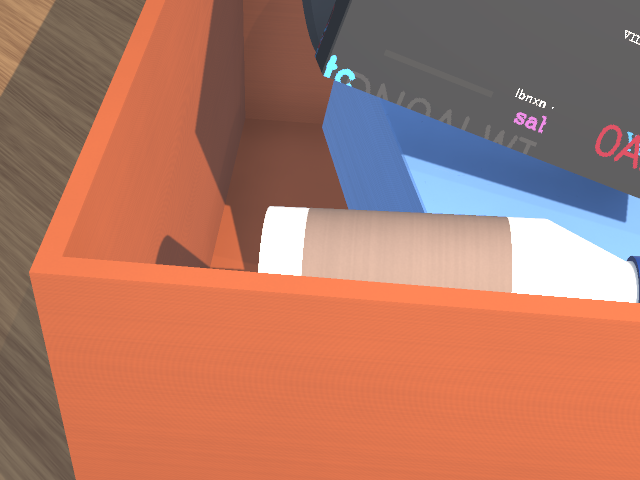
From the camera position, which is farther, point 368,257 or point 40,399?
point 40,399

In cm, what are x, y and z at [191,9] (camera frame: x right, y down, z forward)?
(-6.3, -11.2, 48.3)

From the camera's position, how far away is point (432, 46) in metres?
0.39

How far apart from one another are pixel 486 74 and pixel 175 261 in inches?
7.33

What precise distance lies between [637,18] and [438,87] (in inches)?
3.26

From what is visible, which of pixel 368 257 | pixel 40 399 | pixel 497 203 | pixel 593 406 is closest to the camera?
pixel 593 406

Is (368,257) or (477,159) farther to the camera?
(477,159)

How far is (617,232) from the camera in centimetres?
44.2

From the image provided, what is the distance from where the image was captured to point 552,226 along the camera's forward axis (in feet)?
1.15

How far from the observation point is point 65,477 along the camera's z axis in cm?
50.1

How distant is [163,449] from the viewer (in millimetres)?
351

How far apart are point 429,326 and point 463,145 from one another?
7.36 inches

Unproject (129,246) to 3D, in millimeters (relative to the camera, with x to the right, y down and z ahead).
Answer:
(-75, 3, 391)

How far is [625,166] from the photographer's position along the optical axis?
16.13 inches

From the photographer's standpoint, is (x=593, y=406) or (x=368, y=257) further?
(x=368, y=257)

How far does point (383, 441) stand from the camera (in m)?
0.34

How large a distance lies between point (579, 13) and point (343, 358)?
0.580 feet

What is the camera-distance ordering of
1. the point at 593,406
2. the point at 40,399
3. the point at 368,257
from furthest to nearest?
1. the point at 40,399
2. the point at 368,257
3. the point at 593,406

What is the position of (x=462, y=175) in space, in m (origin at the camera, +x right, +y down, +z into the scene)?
(0.065, -0.029, 0.450)

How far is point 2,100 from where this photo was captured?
744 millimetres

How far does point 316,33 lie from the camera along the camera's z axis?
0.55 m

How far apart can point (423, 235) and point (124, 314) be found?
0.11 metres

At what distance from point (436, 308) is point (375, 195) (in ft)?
0.65
